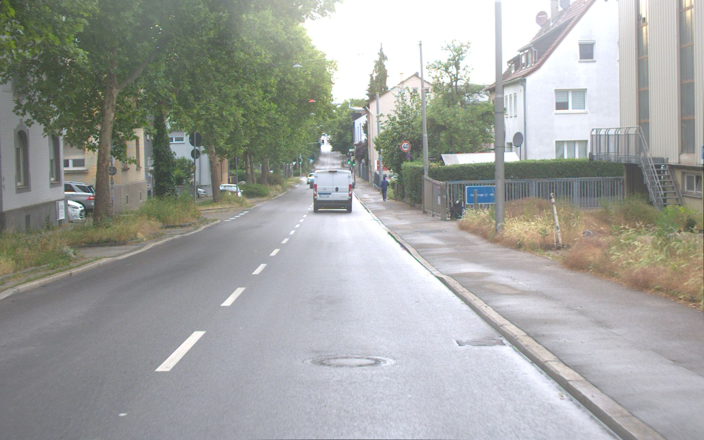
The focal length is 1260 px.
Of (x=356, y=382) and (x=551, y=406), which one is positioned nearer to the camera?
(x=551, y=406)

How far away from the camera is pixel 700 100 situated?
134 feet

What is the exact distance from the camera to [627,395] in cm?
893

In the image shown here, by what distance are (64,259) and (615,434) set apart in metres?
17.1

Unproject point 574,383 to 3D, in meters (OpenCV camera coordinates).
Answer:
(1.73, 1.29, 9.70)

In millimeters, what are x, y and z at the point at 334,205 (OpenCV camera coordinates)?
(-802, -525, 65836)

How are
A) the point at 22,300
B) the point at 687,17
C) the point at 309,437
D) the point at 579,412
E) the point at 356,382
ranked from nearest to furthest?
the point at 309,437
the point at 579,412
the point at 356,382
the point at 22,300
the point at 687,17

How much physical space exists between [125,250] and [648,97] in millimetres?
24803

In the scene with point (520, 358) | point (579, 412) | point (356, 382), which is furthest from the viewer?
point (520, 358)

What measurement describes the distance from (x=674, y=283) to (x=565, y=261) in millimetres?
7401

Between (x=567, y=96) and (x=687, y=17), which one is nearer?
(x=687, y=17)

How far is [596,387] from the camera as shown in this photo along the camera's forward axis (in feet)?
30.5

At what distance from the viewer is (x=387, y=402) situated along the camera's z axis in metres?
9.29

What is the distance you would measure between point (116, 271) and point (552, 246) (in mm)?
9760

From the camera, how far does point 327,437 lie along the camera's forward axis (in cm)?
790

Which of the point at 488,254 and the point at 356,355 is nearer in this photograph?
the point at 356,355

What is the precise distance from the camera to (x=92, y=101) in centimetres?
4024

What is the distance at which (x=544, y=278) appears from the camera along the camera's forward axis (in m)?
19.9

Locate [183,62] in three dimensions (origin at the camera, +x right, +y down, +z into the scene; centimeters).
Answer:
(-602, -549, 4544)

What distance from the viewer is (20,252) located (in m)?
22.5

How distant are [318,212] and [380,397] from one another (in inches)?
2002

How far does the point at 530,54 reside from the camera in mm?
79630

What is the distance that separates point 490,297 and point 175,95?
30.4m
